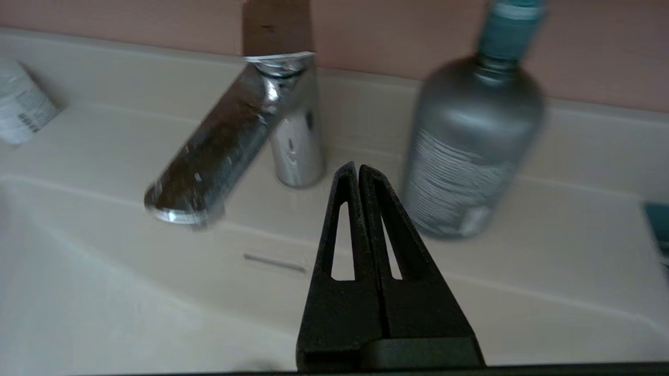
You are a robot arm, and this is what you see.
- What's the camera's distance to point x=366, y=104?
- 29.6 cm from the camera.
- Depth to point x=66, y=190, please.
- I'd say 32.9 cm.
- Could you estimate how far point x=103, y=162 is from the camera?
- Close to 34.8 cm.
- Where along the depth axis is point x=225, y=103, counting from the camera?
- Around 21.0 cm.
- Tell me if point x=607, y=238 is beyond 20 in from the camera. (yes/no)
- no
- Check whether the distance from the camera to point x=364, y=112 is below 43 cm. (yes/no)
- yes
